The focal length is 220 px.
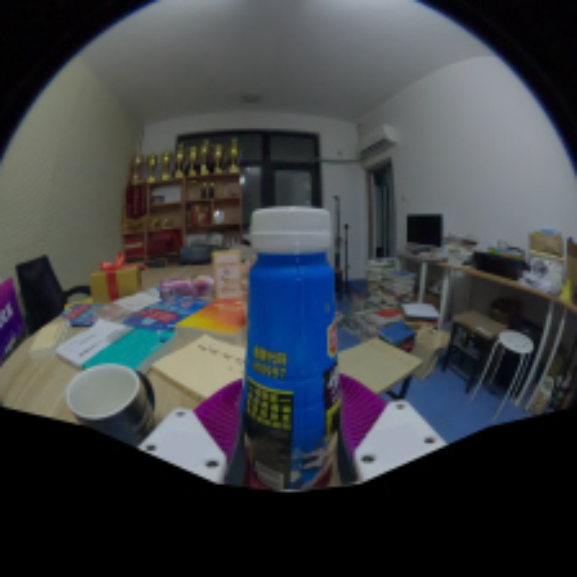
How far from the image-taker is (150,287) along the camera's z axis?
84.9cm

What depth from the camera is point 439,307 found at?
1989 millimetres

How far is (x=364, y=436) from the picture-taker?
71mm

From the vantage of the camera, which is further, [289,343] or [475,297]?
[475,297]

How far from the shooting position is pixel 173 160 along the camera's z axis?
2.70 m

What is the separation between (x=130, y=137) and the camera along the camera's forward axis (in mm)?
2139

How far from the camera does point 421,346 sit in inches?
57.32

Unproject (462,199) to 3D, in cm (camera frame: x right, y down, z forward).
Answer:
(169.2, -86.0, 157.3)

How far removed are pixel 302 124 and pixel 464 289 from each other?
3.48 meters

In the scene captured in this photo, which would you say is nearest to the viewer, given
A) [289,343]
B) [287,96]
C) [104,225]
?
[289,343]

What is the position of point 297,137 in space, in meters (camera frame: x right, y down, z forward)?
(0.129, -2.554, 3.230)

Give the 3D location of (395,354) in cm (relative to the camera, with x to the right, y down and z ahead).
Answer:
(48.9, 31.0, 93.1)

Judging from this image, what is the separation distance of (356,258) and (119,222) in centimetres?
398.2

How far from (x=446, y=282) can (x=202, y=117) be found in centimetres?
411.4

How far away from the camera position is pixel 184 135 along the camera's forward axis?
269.6 centimetres

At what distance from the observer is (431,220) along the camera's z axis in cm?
206.8

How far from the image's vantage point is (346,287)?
3.75 meters

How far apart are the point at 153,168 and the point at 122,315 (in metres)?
3.29

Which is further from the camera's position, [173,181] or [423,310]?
[173,181]

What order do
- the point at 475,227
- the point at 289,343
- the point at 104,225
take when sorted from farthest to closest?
the point at 104,225 → the point at 475,227 → the point at 289,343

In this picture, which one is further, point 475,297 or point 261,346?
point 475,297

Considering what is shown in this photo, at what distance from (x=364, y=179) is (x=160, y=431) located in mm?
4289

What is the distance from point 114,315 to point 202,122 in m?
3.69
